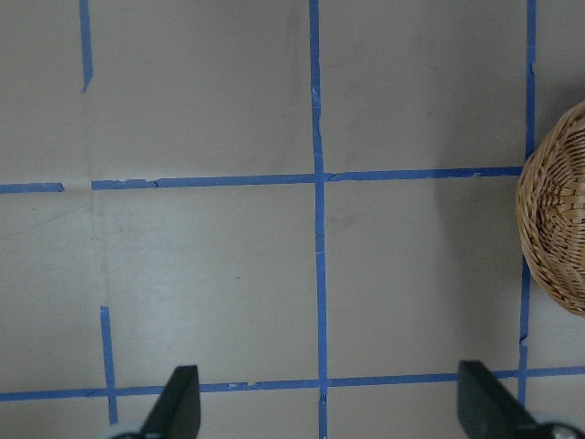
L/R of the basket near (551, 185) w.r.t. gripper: Right.
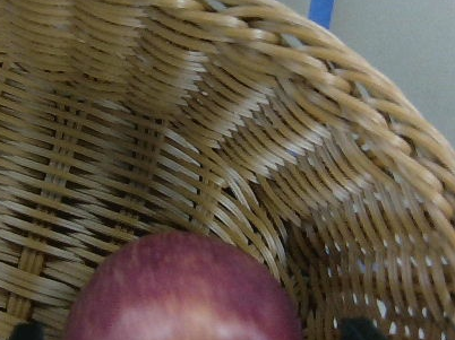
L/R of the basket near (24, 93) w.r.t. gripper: Left.
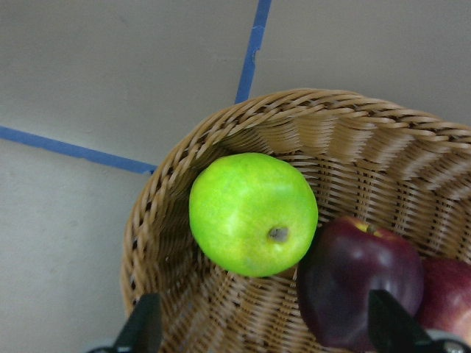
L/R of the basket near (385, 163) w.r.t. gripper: Right.
